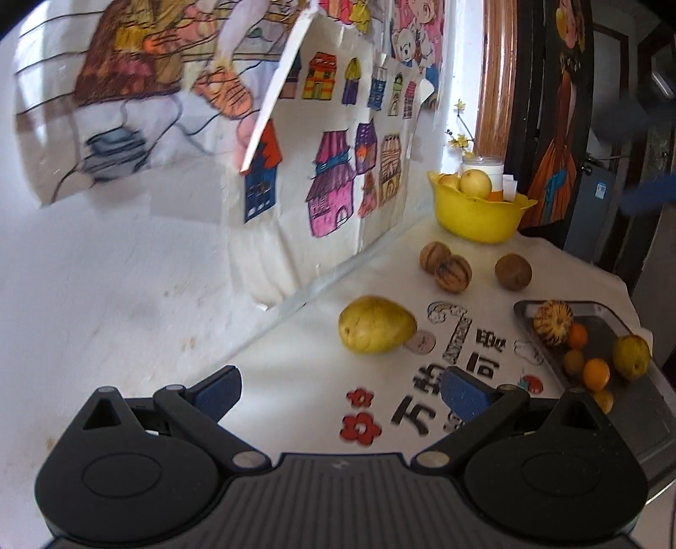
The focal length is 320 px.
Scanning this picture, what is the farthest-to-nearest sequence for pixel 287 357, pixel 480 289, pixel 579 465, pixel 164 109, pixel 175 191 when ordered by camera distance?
pixel 480 289 > pixel 287 357 > pixel 175 191 > pixel 164 109 > pixel 579 465

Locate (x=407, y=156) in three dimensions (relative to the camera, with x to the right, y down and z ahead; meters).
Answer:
(0.103, -0.214, 0.450)

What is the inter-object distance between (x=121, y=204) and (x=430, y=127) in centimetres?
53.4

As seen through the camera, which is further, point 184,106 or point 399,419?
point 399,419

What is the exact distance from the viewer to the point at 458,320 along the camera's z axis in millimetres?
342

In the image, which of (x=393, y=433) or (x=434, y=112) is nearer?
(x=393, y=433)

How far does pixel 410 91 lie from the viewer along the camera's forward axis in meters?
0.383

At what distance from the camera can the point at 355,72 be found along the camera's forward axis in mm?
261

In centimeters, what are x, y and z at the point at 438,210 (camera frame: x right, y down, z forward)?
(18.3, -15.4, 55.4)

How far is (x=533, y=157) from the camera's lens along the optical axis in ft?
2.513

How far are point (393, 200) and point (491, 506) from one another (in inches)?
17.85

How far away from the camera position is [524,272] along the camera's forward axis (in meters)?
0.385

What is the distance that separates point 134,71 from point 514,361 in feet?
1.289

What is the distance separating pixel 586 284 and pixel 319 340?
500 millimetres

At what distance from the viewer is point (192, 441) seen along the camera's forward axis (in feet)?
0.220

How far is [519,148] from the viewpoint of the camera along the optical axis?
710mm

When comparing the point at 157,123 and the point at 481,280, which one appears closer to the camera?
the point at 157,123

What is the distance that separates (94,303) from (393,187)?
0.392 m

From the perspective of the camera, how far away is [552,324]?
0.943ft

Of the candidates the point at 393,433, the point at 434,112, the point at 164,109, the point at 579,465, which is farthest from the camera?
the point at 434,112

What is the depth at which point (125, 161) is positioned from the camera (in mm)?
134

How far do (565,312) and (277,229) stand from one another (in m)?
0.315

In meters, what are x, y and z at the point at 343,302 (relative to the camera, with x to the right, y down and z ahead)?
(0.002, 0.011, 0.353)
